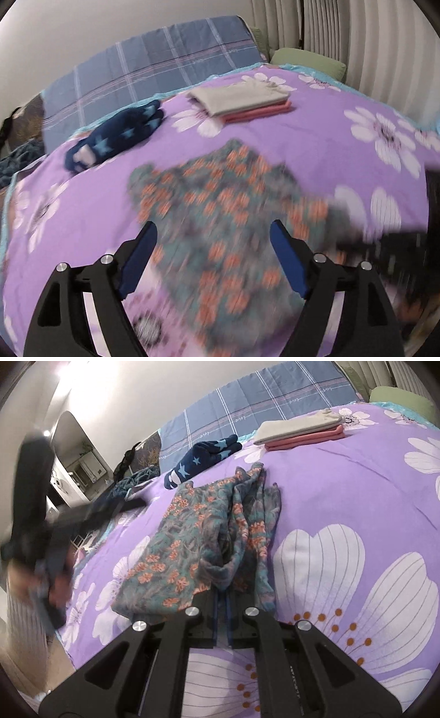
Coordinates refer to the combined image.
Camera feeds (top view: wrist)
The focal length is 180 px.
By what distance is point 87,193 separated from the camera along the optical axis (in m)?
0.317

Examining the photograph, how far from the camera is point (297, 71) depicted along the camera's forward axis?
2.427 ft

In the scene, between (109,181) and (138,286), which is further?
(109,181)

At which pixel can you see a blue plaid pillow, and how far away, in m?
(159, 64), 0.819 m

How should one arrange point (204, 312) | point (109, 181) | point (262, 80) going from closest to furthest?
1. point (204, 312)
2. point (109, 181)
3. point (262, 80)

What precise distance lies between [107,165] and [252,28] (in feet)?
4.554

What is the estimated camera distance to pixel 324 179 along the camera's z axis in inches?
9.97

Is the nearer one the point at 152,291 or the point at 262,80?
the point at 152,291

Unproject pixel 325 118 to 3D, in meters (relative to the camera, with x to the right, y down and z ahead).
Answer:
(0.258, -0.147, 0.362)

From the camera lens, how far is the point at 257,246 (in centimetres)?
19.4

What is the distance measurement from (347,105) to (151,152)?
559mm

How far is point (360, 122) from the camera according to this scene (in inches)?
12.79

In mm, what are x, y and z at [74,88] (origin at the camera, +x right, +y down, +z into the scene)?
(-831, -520, 656)

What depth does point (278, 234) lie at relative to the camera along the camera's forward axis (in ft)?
0.340

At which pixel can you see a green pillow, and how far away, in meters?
[306,61], 0.819 meters

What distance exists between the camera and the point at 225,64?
936 millimetres

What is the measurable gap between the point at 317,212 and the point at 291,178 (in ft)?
0.243

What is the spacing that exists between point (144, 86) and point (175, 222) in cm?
86.7

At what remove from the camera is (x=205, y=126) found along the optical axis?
1.311ft
